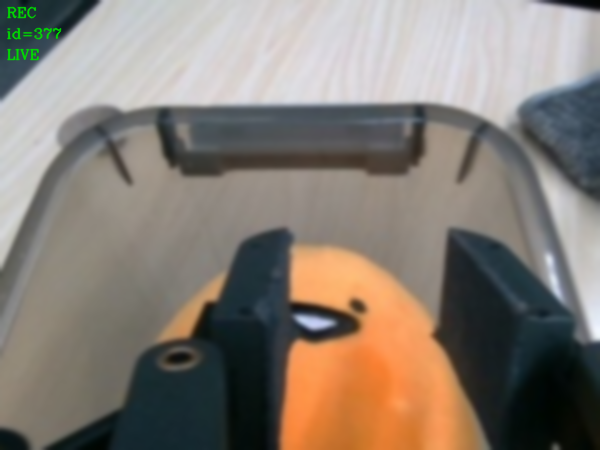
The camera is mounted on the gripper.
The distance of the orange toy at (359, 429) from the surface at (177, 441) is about 10 cm.
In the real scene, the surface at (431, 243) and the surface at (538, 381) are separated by 15 cm, point to point.
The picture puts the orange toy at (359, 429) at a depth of 14 cm.
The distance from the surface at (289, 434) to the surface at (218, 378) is 8 cm.
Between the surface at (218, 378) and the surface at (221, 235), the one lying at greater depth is the surface at (221, 235).
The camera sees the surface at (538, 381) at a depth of 7 cm.
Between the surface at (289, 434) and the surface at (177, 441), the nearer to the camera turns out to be the surface at (177, 441).
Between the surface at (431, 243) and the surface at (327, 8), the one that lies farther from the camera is the surface at (327, 8).
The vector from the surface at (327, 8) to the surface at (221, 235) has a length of 29 cm.
